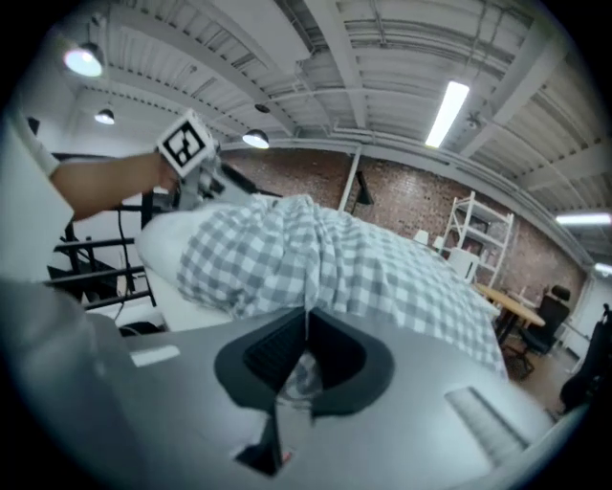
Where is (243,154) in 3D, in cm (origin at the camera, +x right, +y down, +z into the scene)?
(-226.7, -294.0, 440.5)

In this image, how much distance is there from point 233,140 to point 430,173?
6.405 meters

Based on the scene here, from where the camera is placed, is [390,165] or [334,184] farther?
[334,184]

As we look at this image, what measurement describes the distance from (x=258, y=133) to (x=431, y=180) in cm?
337.8

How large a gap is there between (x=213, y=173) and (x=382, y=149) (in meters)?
3.310

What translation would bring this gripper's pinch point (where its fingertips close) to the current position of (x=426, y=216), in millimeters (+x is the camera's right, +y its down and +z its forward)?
(2245, -460, 2148)

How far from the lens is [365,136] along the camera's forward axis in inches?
90.62

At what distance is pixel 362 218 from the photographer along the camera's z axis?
2827mm

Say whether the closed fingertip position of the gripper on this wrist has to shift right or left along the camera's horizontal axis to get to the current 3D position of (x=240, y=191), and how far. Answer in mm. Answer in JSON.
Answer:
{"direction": "left", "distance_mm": 120}

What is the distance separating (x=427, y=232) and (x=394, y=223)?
2.204ft

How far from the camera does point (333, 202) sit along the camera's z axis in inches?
122.27

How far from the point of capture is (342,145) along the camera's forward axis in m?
2.849

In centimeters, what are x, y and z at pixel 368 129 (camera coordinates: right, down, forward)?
(123.5, -221.9, 241.0)

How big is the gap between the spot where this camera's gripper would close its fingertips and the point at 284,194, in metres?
3.827

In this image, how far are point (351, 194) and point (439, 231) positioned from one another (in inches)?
74.39

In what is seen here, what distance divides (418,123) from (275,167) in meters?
3.483

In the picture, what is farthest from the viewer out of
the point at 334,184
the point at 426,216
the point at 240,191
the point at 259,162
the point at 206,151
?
the point at 259,162

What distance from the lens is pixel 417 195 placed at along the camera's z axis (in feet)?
7.595

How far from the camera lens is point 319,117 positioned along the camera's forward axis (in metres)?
2.461

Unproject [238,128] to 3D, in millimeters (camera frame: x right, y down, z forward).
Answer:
(-2217, -3503, 3693)

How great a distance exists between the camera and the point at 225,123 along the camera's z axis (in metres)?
3.292

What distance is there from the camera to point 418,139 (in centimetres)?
210.0

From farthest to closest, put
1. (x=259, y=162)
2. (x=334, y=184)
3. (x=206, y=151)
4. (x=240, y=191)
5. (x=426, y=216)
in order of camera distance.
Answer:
(x=259, y=162), (x=334, y=184), (x=426, y=216), (x=240, y=191), (x=206, y=151)

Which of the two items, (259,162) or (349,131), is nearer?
(349,131)

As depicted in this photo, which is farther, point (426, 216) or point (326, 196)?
point (326, 196)

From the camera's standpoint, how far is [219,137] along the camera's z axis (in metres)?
4.492
